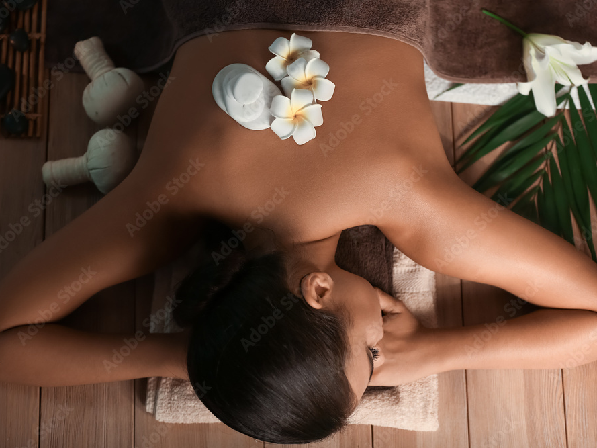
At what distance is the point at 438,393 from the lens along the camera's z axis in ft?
3.71

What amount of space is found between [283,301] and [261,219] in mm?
176

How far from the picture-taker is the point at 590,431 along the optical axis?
3.77 feet

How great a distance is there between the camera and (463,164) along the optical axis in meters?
1.21

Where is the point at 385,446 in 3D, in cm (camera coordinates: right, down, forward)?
(21, 53, 112)

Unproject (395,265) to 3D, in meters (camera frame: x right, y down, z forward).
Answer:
(0.23, 0.10, 1.14)

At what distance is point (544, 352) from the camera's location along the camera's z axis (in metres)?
1.02

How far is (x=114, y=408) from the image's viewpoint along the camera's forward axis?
3.59ft

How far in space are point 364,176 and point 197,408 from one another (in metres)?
0.64

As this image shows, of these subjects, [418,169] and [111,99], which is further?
[111,99]

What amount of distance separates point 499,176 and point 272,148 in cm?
64

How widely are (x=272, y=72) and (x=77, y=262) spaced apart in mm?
496

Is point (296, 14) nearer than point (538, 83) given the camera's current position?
Yes

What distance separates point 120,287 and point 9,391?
32 centimetres

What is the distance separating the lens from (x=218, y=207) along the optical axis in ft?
2.89

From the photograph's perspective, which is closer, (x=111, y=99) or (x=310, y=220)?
(x=310, y=220)

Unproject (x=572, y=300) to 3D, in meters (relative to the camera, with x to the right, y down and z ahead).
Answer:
(0.57, 0.16, 0.97)

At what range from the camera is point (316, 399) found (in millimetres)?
720

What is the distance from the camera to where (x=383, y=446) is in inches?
44.2

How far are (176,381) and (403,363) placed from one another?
1.65 feet

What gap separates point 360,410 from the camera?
3.53ft
